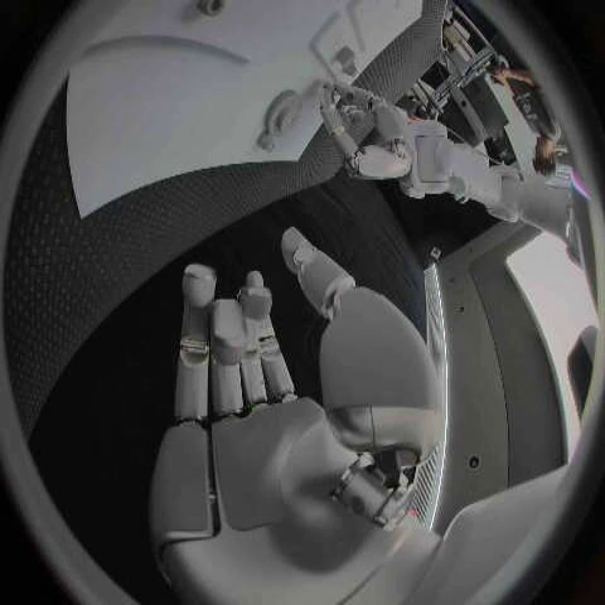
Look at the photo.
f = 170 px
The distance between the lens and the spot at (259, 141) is 20.1 centimeters.
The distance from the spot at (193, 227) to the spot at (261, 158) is 14.6 centimeters.
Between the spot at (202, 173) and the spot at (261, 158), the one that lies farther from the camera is the spot at (261, 158).
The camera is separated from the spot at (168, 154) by 10.9 centimeters.
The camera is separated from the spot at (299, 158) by 34.6 centimeters.
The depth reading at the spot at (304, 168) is 41.9 centimeters.
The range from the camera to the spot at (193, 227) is 23.8 centimeters.
